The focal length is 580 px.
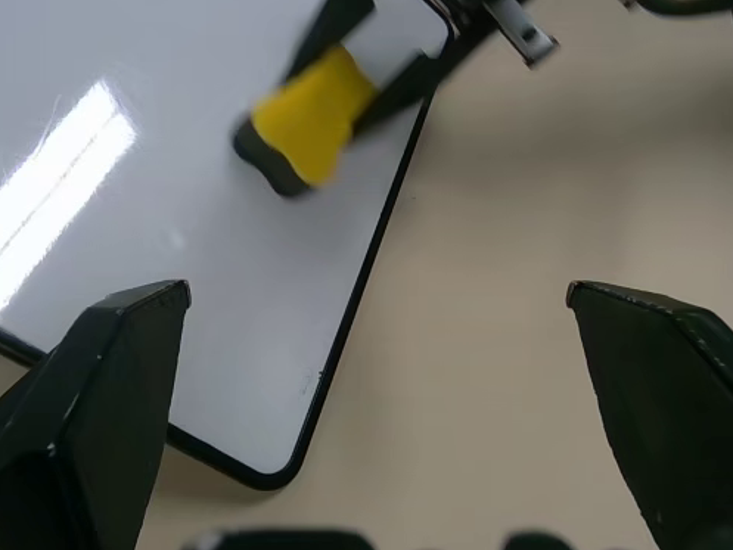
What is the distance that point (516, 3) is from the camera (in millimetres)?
209

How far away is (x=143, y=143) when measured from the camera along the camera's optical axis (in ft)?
0.599

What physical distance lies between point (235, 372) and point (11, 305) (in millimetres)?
64

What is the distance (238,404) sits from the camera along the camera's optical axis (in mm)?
173

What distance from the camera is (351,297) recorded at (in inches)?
8.26

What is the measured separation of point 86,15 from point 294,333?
12.7 centimetres

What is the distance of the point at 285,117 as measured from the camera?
205 mm

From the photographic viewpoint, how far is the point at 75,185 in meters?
0.165

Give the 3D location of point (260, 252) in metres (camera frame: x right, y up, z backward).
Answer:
(-0.036, 0.008, -0.195)

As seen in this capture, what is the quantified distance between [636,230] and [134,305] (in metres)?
0.219

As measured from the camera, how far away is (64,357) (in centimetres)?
6.6

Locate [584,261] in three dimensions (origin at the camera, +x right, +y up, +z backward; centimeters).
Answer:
(8.5, 0.5, -23.3)

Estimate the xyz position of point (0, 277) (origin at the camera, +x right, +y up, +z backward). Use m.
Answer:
(-0.095, -0.001, -0.145)

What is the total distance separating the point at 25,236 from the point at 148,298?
0.303 ft

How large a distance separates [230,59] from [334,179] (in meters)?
0.060

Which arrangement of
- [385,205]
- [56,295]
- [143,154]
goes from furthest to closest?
[385,205], [143,154], [56,295]

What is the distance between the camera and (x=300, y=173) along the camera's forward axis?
0.204 meters

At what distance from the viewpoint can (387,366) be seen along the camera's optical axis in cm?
20.5

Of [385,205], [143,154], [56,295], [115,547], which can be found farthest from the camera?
[385,205]

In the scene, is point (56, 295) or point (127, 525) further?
point (56, 295)

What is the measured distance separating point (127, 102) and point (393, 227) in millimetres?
112

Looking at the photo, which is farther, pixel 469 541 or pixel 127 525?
pixel 469 541
